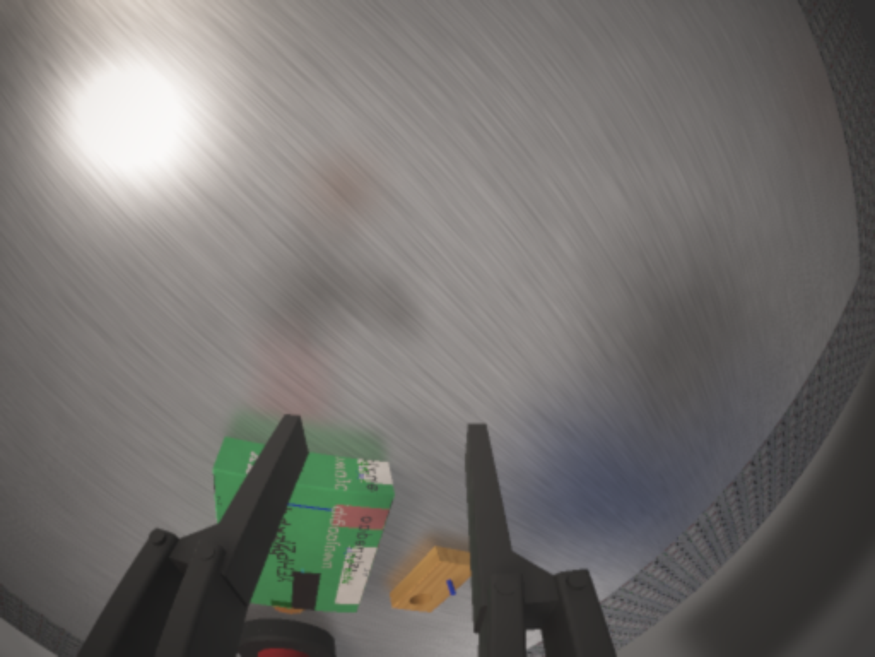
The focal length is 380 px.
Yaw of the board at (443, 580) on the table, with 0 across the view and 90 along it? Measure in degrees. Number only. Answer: 57
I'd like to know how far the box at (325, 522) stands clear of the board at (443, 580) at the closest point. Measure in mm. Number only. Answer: 32
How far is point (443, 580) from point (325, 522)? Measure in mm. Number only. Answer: 113
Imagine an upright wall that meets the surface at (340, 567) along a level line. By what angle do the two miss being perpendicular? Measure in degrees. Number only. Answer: 0
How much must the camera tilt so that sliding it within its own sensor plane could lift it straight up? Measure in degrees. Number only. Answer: 66
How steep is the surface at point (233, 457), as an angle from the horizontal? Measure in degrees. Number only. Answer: 90
